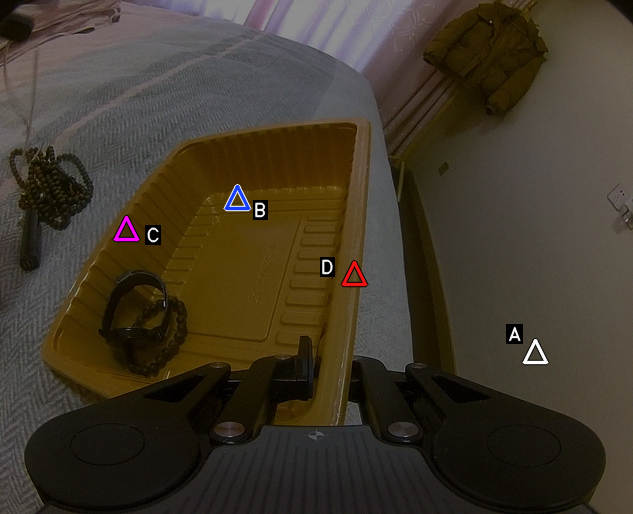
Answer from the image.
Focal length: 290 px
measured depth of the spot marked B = 11.6 inches.
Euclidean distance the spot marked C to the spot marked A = 46.1 inches.
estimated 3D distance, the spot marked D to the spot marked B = 8.5 inches.
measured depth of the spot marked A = 32.4 inches.
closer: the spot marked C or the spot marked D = The spot marked D.
